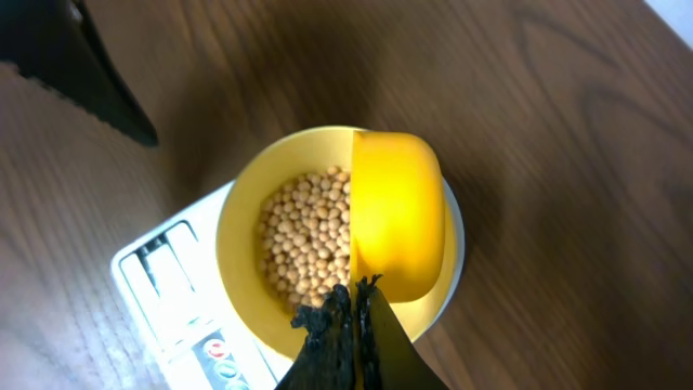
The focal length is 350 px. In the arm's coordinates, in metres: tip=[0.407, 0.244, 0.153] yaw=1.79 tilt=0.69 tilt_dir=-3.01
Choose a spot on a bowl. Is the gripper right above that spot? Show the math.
Bowl: at (314, 150)
Going straight down, the gripper lands at: (327, 299)
Gap right in the picture ≈ -0.011 m
Gap up in the picture ≈ 0.081 m
Picture right, in the arm's axes = (cos(yaw), sin(yaw)) = (cos(1.79), sin(1.79)) = (-0.217, 0.976)
Picture up, in the arm's axes = (-sin(yaw), cos(yaw)) = (-0.976, -0.217)
Move = gap right * picture right + gap up * picture up = -0.011 * (-0.217, 0.976) + 0.081 * (-0.976, -0.217) = (-0.077, -0.028) m
New position = tip + move = (0.407, 0.244) + (-0.077, -0.028) = (0.330, 0.216) m
Length of the move = sqrt((-0.077)^2 + (-0.028)^2) = 0.082 m
Lined up (within 0.02 m)? 0.082 >= 0.02, so no
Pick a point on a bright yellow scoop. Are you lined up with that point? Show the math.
Bright yellow scoop: at (397, 200)
Going straight down, the gripper lands at: (327, 299)
Gap right in the picture ≈ 0.018 m
Gap up in the picture ≈ 0.037 m
Picture right, in the arm's axes = (cos(yaw), sin(yaw)) = (cos(1.79), sin(1.79)) = (-0.217, 0.976)
Picture up, in the arm's axes = (-sin(yaw), cos(yaw)) = (-0.976, -0.217)
Move = gap right * picture right + gap up * picture up = 0.018 * (-0.217, 0.976) + 0.037 * (-0.976, -0.217) = (-0.040, 0.010) m
New position = tip + move = (0.407, 0.244) + (-0.040, 0.010) = (0.367, 0.254) m
Length of the move = sqrt((-0.040)^2 + 0.010^2) = 0.041 m
Lined up (within 0.02 m)? 0.041 >= 0.02, so no
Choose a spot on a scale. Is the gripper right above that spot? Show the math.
Scale: at (212, 358)
Going straight down, the gripper lands at: (327, 299)
Gap right in the picture ≈ -0.072 m
Gap up in the picture ≈ -0.035 m
Picture right, in the arm's axes = (cos(yaw), sin(yaw)) = (cos(1.79), sin(1.79)) = (-0.217, 0.976)
Picture up, in the arm's axes = (-sin(yaw), cos(yaw)) = (-0.976, -0.217)
Move = gap right * picture right + gap up * picture up = -0.072 * (-0.217, 0.976) + (-0.035) * (-0.976, -0.217) = (0.050, -0.063) m
New position = tip + move = (0.407, 0.244) + (0.050, -0.063) = (0.457, 0.181) m
Length of the move = sqrt(0.050^2 + (-0.063)^2) = 0.080 m
Lined up (within 0.02 m)? 0.080 >= 0.02, so no
